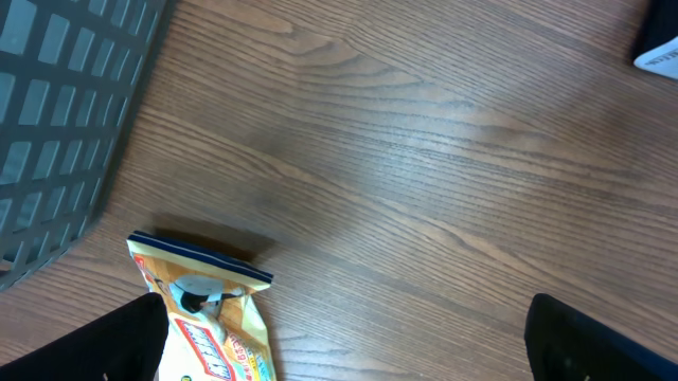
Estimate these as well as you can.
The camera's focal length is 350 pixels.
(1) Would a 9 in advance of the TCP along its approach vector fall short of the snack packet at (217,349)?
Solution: no
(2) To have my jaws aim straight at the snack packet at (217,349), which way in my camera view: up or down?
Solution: Move the hand down.
